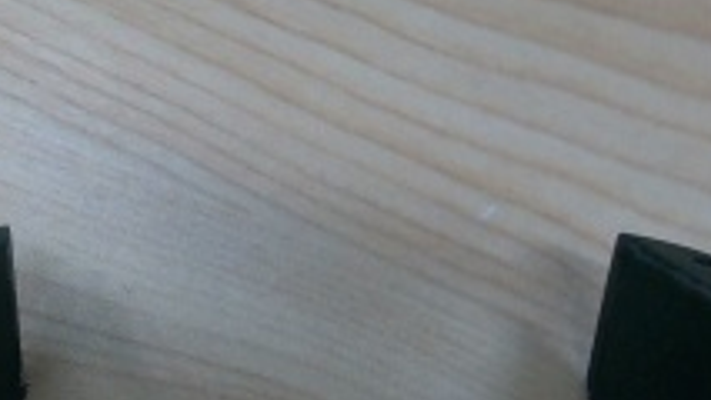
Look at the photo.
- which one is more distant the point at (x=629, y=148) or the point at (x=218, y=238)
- Measured from the camera, the farther of the point at (x=629, y=148) and the point at (x=218, y=238) is the point at (x=629, y=148).
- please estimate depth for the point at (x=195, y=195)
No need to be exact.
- Seen from the camera, the point at (x=195, y=195) lies at a depth of 11 centimeters.
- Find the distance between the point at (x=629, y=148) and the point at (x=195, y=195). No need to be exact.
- The estimated distance from the point at (x=195, y=195) to the point at (x=629, y=148) is 7 centimeters.
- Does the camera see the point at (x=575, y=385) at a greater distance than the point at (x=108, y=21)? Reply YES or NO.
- NO
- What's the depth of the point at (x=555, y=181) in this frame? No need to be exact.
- The point at (x=555, y=181) appears at a camera distance of 12 centimeters.
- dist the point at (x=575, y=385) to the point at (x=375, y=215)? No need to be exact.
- A straight line from the point at (x=575, y=385) to the point at (x=375, y=215) would be 4 centimeters long.
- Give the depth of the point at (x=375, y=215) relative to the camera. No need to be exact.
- The distance from the camera to the point at (x=375, y=215) is 12 centimeters.
